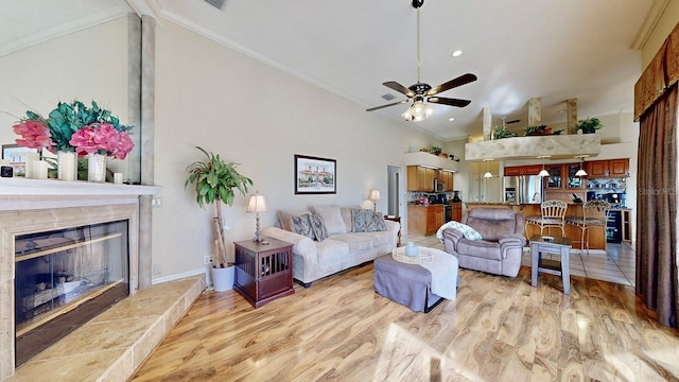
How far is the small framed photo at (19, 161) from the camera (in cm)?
173.8
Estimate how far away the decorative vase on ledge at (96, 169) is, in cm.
210.2
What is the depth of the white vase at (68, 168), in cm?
186.6
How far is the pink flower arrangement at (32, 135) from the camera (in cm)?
174.4
